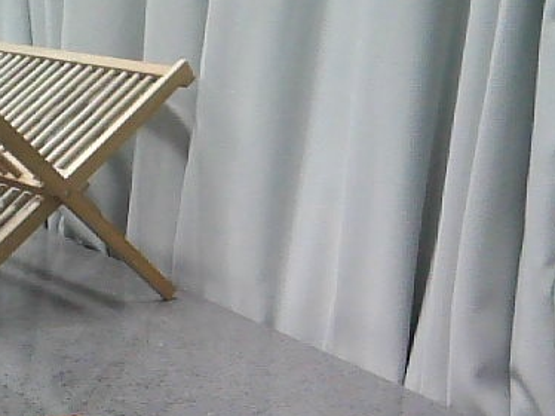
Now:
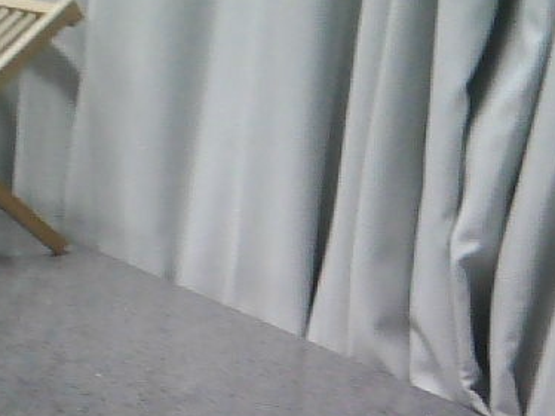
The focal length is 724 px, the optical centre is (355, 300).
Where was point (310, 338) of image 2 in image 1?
[408, 385]
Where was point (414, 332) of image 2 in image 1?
[515, 381]
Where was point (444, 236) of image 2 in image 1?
[547, 284]
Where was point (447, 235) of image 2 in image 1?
[550, 283]
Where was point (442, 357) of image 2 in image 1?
[546, 408]
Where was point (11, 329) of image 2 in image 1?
[127, 369]
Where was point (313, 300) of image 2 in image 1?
[411, 348]
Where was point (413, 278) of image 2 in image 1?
[513, 325]
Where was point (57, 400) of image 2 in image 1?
out of view
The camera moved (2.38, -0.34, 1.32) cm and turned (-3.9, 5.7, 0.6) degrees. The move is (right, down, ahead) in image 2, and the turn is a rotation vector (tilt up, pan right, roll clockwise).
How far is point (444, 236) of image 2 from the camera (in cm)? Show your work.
Match in image 1: (547, 284)
Lens distortion: small
Without the rotation = (547, 284) rotated by (3.9, -5.7, -0.6) degrees = (472, 234)
Disparity in x = 472 - 444 = 28 px
Pixels from centre = 472 - 355 = 117 px
Depth = (focal length × move right - pixels from centre × move ahead) / disparity = (724 × 2.38 - 117 × 1.32) / 28 = (1723.12 - 154.44) / 28 = 1568.68 / 28 = 56.0 cm
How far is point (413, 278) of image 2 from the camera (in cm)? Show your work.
Match in image 1: (513, 325)
Lens distortion: small
Without the rotation = (513, 325) rotated by (3.9, -5.7, -0.6) degrees = (439, 274)
Disparity in x = 439 - 413 = 26 px
Pixels from centre = 439 - 355 = 84 px
Depth = (focal length × move right - pixels from centre × move ahead) / disparity = (724 × 2.38 - 84 × 1.32) / 26 = (1723.12 - 110.88) / 26 = 1612.24 / 26 = 62.0 cm
